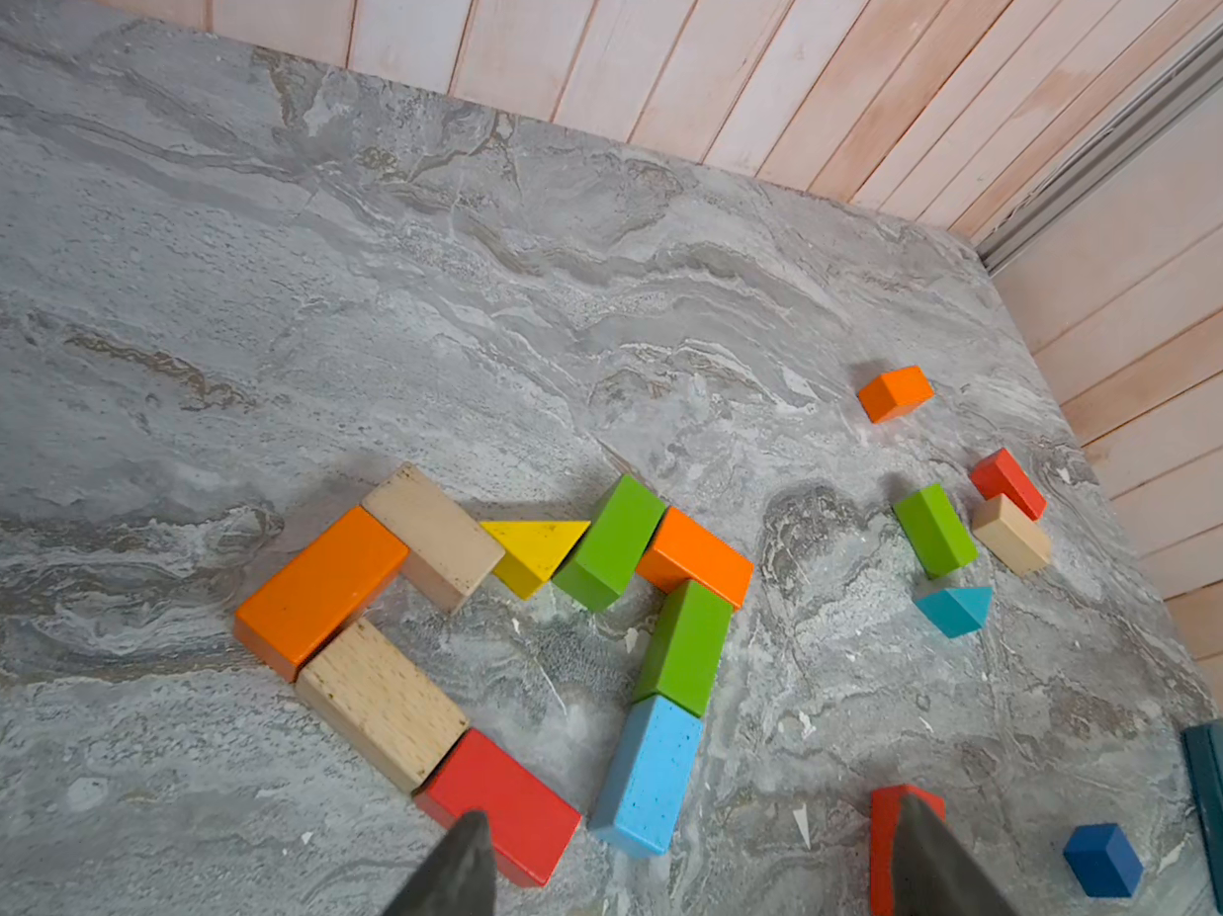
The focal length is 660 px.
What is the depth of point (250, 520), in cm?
28.2
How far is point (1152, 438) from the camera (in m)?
0.738
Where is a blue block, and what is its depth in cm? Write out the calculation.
Pixel: (648, 778)
Endpoints: (611, 761), (686, 790)
Size in the image = √((686 − 611)² + (790 − 761)²) = 80 px
Real size ≈ 3.6 cm
Depth = focal length × real size / size in the image = 660 × 3.6 / 80 = 29.7 cm
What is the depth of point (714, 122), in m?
0.555
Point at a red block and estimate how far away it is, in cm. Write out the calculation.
Pixel: (483, 782)
Endpoints: (441, 762), (560, 858)
Size in the image = √((560 − 441)² + (858 − 762)²) = 153 px
Real size ≈ 5.8 cm
Depth = focal length × real size / size in the image = 660 × 5.8 / 153 = 25.0 cm
